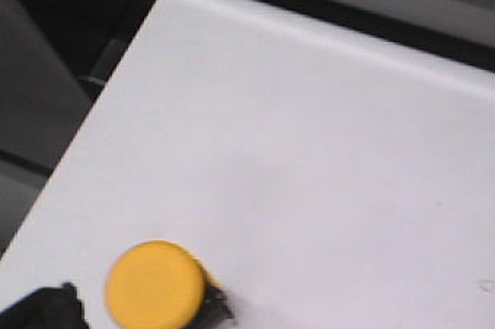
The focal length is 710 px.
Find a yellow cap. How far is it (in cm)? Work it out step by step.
Location: (156, 283)
Edges: (119, 324), (188, 255)
Apparent span = sqrt((188 - 119)^2 + (324 - 255)^2) = 98 px
Actual span: about 3.5 cm
Depth = focal length * actual span / apparent span = 710 * 3.5 / 98 = 25.4 cm
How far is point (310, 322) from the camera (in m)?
0.339
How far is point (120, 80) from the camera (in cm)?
40.6
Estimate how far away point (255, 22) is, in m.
0.418
